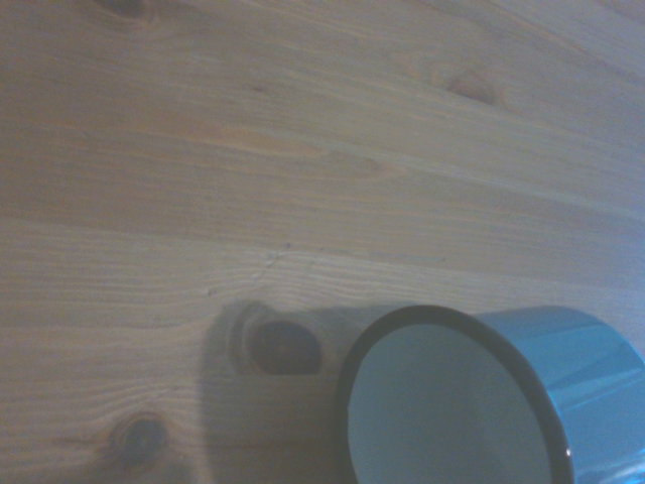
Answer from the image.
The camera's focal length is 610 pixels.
[INFO] the spot at x=256, y=100 ↔ the spot at x=581, y=168 distance (inches): 8.5
[INFO] camera-to-spot at x=581, y=168 distance (inches): 14.2
[INFO] the spot at x=446, y=226 depth value (inches): 11.3
[INFO] the spot at x=112, y=334 depth (inches): 7.5
[INFO] d(the spot at x=87, y=331, the spot at x=548, y=300) (inches): 9.0
[INFO] which farther the spot at x=87, y=331 or the spot at x=256, y=100: spot at x=256, y=100
